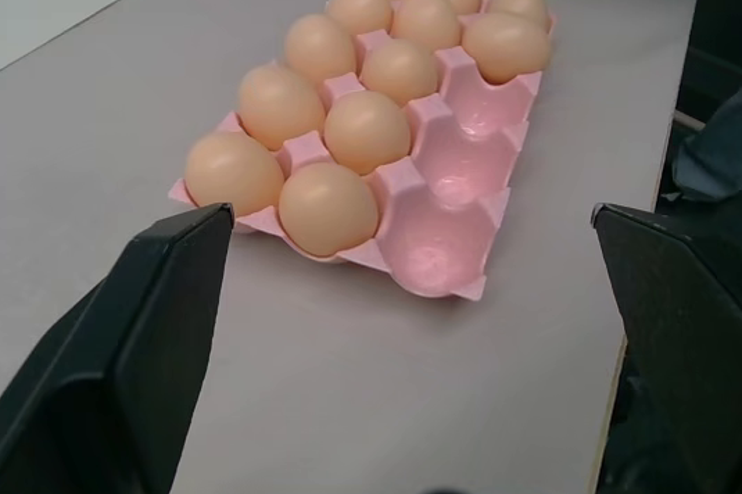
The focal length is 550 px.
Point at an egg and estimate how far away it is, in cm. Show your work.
Pixel: (329, 217)
Opposite edges: (281, 225), (371, 190)
Size in pixels = sqrt((371 - 281)^2 + (225 - 190)^2) = 97 px
Actual size: about 3.9 cm
Depth = focal length * actual size / size in pixels = 550 * 3.9 / 97 = 22.1 cm
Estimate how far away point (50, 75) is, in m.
0.312
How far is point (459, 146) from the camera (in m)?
0.257
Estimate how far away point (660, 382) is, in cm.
8.3
